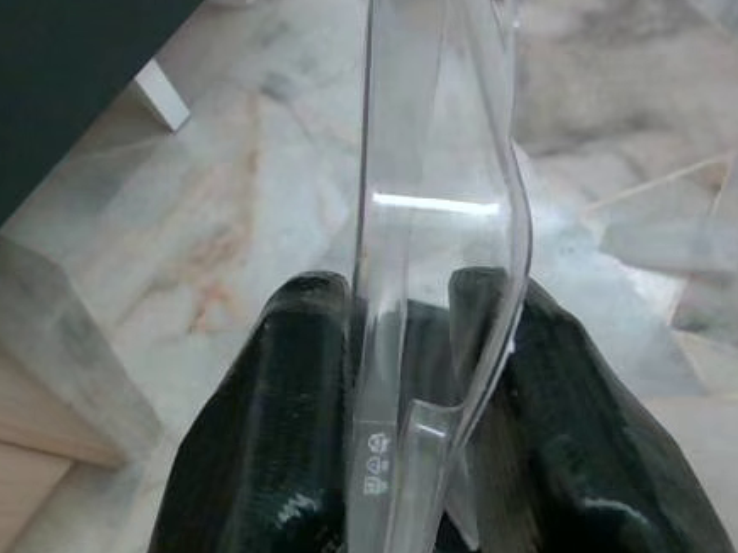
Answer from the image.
Need depth of the surface at <613, 328> from the camera. I need it in centimetres.
Maybe 78.1 cm.
depth from camera for the surface at <116, 421>
I need it in centimetres.
Its depth is about 81.6 cm.
How far is the surface at <726, 78> away from the surface at <613, 328>? I need it in centimetres.
Roughly 38.0 cm.
What is the distance between the camera and the surface at <587, 167>? I need it in centimetres.
86.4 cm from the camera.
